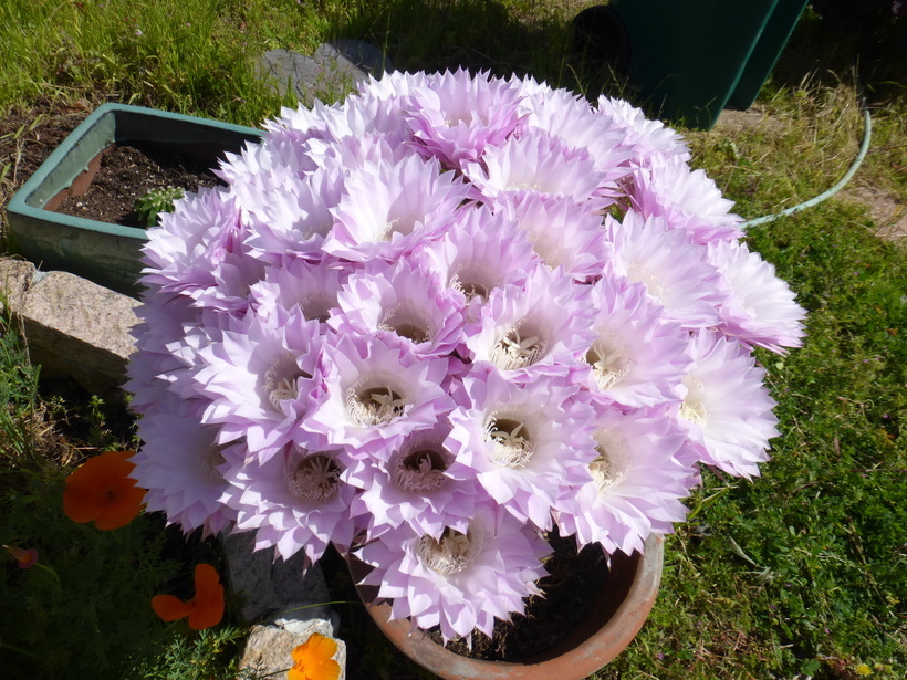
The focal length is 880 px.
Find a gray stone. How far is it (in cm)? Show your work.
Pixel: (322, 69)
Edges: (259, 76), (388, 61)
Size in the image = sqrt((388 - 259)**2 + (76 - 61)**2) = 130 px
Real size ~ 26.8 cm
Depth = focal length * real size / size in the image = 880 * 26.8 / 130 = 181.4 cm
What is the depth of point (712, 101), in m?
1.89
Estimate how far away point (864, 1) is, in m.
2.11
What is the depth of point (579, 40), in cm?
206.4
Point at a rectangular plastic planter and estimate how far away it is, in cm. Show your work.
Pixel: (75, 177)
Edges: (27, 257), (197, 117)
Size in the image = sqrt((197 - 27)**2 + (257 - 117)**2) = 220 px
Real size ~ 33.7 cm
Depth = focal length * real size / size in the image = 880 * 33.7 / 220 = 134.8 cm
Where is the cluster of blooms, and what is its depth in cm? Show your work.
Pixel: (449, 336)
Edges: (134, 375), (792, 297)
Size in the image = sqrt((792 - 134)**2 + (375 - 297)**2) = 663 px
Real size ~ 58.0 cm
Depth = focal length * real size / size in the image = 880 * 58.0 / 663 = 77.0 cm
